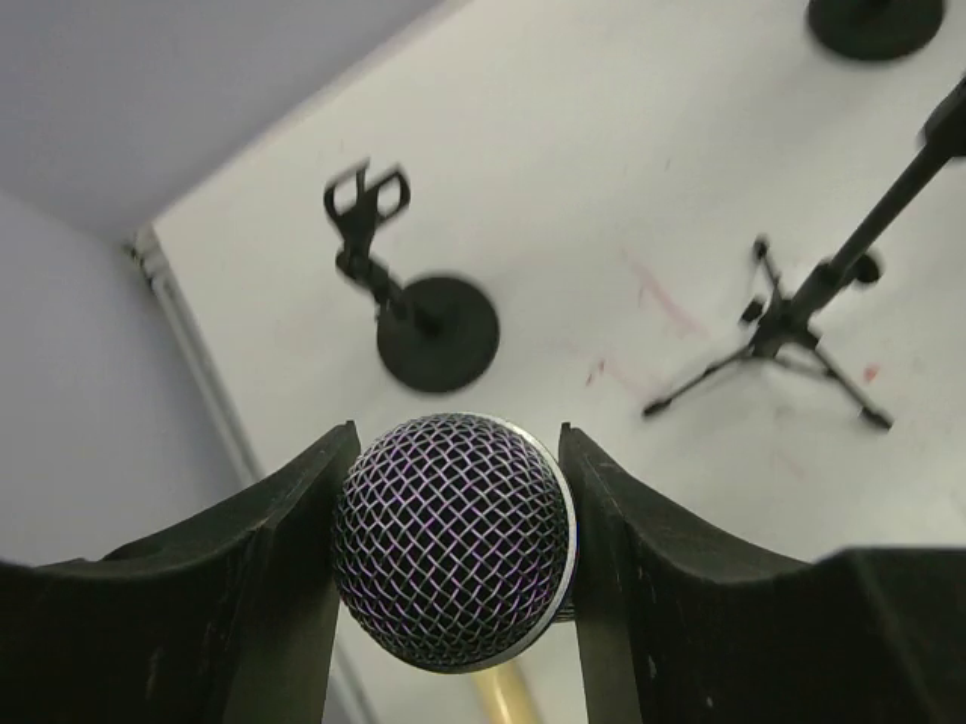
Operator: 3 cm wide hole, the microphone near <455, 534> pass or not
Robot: no
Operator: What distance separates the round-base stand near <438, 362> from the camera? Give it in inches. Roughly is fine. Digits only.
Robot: 21
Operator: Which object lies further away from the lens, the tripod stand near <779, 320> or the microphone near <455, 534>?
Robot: tripod stand
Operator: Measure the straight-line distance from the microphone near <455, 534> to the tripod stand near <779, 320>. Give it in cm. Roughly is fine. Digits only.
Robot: 39
